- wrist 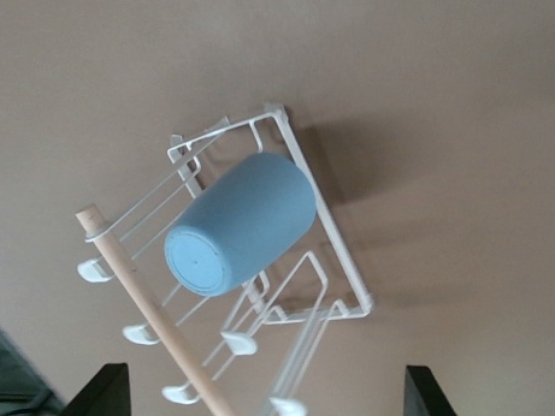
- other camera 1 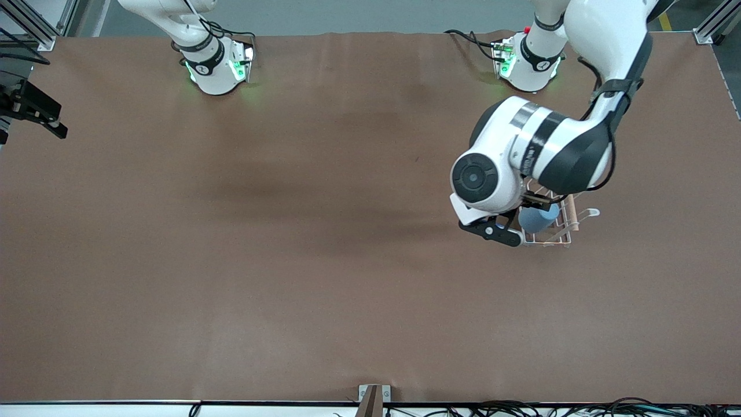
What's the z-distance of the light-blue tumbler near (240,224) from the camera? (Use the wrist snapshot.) 11.6 inches
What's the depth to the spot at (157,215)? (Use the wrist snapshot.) 21.3 inches
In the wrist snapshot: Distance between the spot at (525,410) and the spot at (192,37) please 19.4 inches
